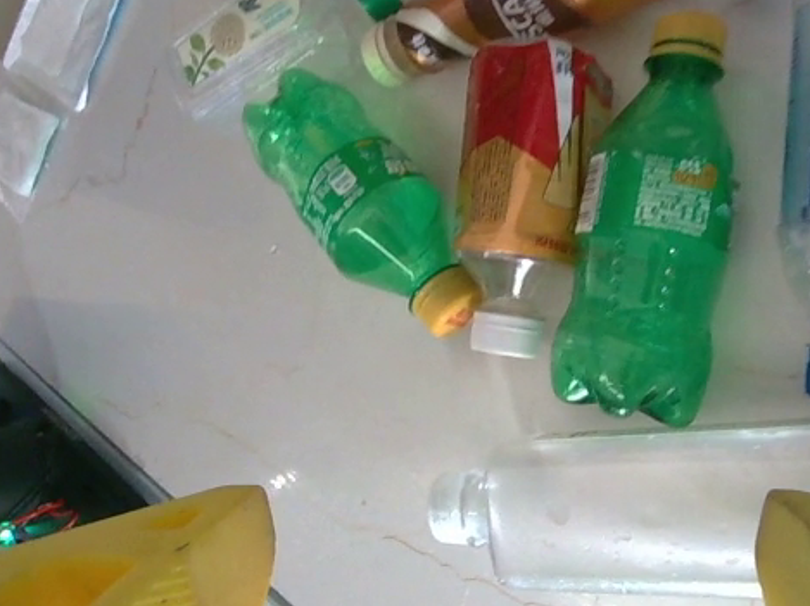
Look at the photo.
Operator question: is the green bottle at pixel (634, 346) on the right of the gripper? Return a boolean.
True
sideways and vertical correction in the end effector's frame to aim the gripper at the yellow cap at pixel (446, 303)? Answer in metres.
Left by 0.029 metres, down by 0.070 metres
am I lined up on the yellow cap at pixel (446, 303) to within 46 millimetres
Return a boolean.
False
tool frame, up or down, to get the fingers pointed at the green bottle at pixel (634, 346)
Down
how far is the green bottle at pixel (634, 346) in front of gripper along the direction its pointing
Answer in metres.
Approx. 0.142 metres
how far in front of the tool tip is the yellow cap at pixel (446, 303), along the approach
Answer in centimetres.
Approx. 19.0 centimetres
